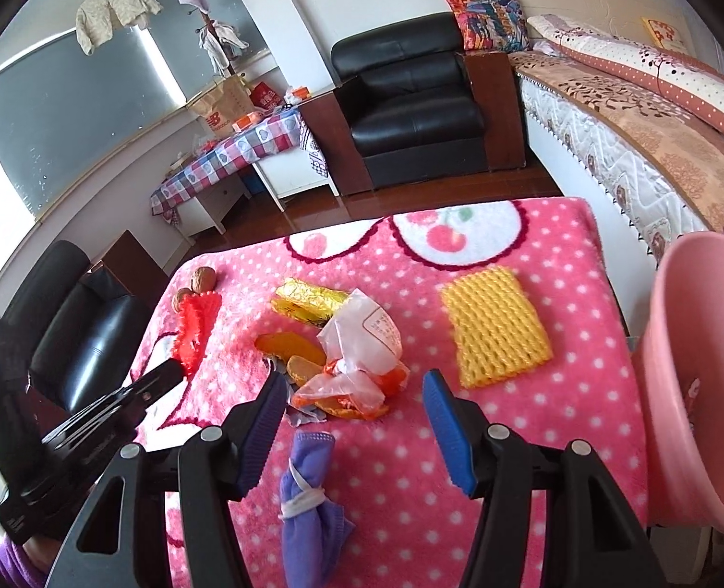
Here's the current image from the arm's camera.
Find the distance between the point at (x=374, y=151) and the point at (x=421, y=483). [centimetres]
126.4cm

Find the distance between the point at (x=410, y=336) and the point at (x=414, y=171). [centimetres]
119.0cm

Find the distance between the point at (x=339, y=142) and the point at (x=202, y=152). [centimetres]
102.6cm

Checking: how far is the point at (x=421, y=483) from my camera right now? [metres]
0.134m

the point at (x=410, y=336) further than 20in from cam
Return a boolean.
false

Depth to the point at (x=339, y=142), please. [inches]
46.7in

